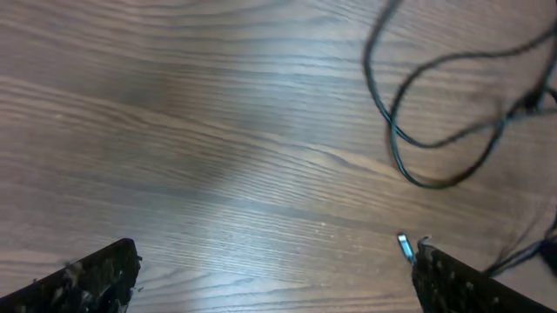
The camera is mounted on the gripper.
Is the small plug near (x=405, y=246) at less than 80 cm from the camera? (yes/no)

yes

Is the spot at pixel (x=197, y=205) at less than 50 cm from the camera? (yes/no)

yes

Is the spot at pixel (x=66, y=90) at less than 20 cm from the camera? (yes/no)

no

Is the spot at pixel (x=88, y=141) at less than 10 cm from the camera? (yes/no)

no

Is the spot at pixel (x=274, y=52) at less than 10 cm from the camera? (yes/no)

no

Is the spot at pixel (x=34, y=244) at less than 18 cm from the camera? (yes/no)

no

